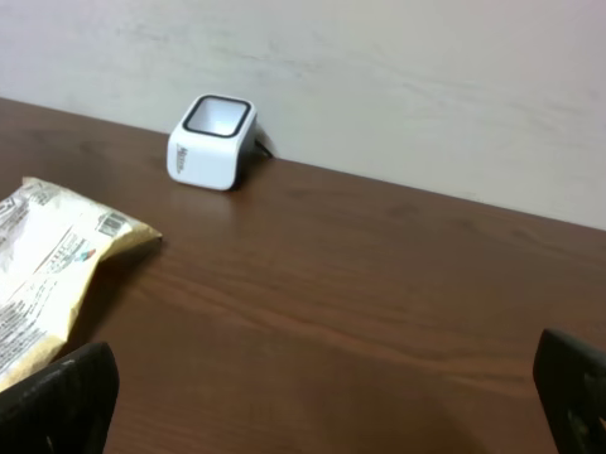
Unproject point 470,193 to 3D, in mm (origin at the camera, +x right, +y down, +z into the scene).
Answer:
(247, -49, 595)

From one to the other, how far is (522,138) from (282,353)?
444 millimetres

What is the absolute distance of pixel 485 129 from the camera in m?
0.548

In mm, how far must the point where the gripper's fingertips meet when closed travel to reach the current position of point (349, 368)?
228

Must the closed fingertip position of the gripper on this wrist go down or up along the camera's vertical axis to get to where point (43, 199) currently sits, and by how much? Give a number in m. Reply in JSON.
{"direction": "up", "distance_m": 0.057}

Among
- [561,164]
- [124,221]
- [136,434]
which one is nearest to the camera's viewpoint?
[136,434]

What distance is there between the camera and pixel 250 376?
0.293 metres

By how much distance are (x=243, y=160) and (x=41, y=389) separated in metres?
0.485

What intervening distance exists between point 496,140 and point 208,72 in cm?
42.2

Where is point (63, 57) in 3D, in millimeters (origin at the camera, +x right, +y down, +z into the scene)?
(-374, -266, 650)

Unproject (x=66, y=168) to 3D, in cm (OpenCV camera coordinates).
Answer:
(-29.9, -7.4, 52.6)

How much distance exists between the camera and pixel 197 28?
0.578 meters

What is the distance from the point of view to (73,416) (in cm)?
7.9

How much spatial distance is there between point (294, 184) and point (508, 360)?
342 millimetres

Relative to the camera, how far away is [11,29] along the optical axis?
2.128 feet

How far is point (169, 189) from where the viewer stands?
51.2 cm

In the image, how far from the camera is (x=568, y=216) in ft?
1.885

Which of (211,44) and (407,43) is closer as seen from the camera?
(407,43)

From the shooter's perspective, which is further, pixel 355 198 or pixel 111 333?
pixel 355 198

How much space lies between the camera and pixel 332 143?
609mm

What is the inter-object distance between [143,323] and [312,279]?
15.5cm

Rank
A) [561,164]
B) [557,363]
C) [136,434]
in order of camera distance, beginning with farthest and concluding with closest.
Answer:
[561,164], [136,434], [557,363]

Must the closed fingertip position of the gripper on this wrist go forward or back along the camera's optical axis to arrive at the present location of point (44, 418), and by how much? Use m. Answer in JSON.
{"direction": "back", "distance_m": 0.024}

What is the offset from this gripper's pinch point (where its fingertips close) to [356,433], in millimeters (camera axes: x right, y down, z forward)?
(32, 100, 170)

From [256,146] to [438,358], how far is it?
16.95 inches

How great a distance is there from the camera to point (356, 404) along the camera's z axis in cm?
28.4
